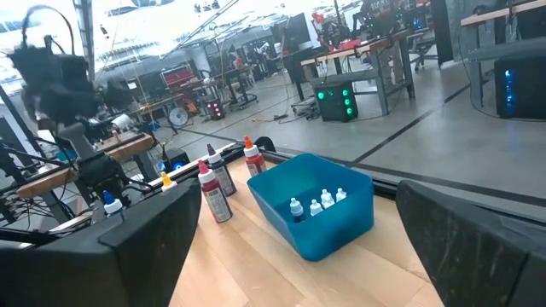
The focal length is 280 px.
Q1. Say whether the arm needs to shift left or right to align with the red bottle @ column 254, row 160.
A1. Left

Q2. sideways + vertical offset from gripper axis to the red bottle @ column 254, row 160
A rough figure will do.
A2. 5 cm left, 14 cm down

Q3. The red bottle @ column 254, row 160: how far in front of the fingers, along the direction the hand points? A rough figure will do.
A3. 40 cm

